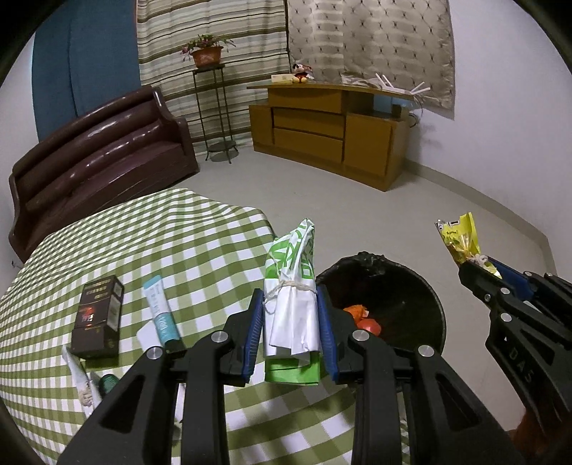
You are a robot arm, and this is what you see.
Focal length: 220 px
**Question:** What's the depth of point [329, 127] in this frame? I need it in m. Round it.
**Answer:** 1.29 m

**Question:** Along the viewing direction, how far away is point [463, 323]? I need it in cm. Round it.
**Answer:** 64 cm

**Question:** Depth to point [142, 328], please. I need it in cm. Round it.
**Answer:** 15 cm

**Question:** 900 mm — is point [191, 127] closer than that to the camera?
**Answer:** no

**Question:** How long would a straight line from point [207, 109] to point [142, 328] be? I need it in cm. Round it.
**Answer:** 207 cm

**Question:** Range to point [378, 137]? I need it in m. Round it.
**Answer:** 1.11 m

